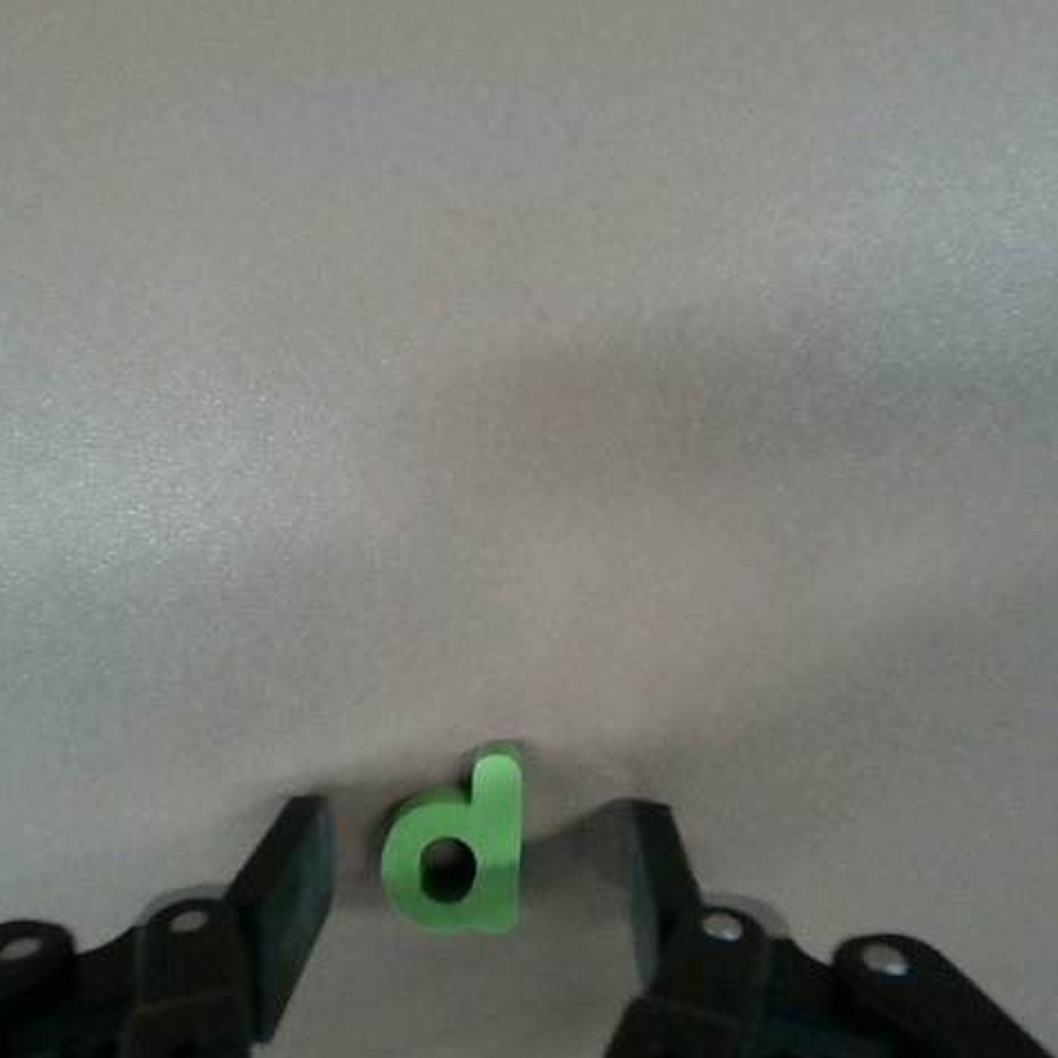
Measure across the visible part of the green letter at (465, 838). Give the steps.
True size ~ 2.3 cm
Opposite edges: (387, 838), (521, 838)
Size in the image = 521 - 387 = 134 px
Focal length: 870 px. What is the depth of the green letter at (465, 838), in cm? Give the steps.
Depth = focal length * true size / size in the image = 870 * 2.3 / 134 = 14.9 cm
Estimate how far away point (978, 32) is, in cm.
14.0
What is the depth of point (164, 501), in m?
0.150
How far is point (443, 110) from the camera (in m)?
0.142
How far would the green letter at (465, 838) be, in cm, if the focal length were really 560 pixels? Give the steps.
Depth = focal length * true size / size in the image = 560 * 2.3 / 134 = 9.6 cm
